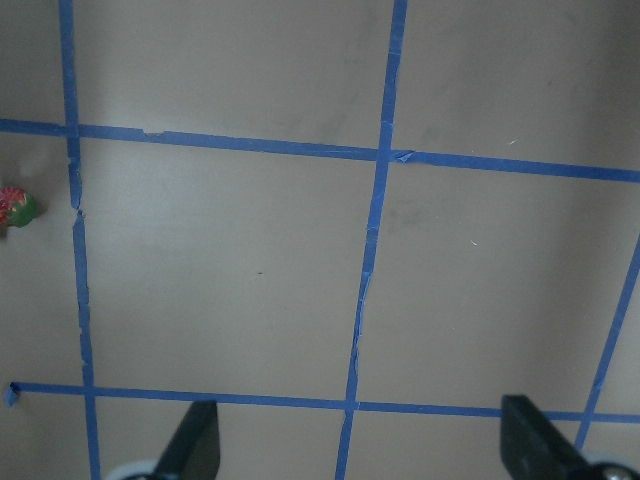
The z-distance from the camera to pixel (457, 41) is 34.8 centimetres.
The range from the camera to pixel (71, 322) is 40.6 centimetres.
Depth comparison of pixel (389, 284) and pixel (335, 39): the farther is pixel (389, 284).
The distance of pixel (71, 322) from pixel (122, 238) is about 9.4 centimetres.
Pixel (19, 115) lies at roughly 35.2 centimetres from the camera.
